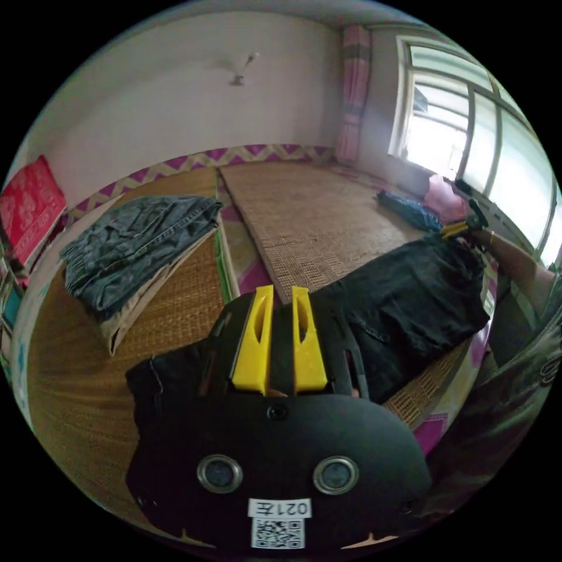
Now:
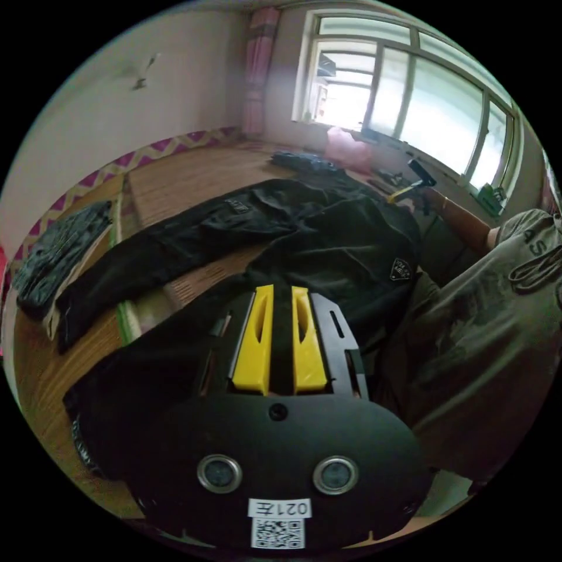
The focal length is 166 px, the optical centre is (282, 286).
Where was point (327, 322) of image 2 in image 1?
moved
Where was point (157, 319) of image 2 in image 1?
hidden
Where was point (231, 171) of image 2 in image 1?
[345, 204]
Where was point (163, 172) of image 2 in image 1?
[263, 180]
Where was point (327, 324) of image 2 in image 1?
moved
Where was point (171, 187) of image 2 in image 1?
[283, 203]
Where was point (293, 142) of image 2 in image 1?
[386, 177]
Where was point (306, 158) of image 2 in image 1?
[417, 209]
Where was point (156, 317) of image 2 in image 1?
hidden
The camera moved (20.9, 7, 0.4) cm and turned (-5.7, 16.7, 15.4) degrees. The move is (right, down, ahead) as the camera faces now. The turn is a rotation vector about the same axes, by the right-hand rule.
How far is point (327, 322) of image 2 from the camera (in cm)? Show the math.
Same point in image 1: it moved, so can't triangulate
Depth by eye ~ 8.9 cm
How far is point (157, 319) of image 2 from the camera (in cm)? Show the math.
Same point in image 1: hidden, so can't triangulate
Depth by eye ~ 22.7 cm
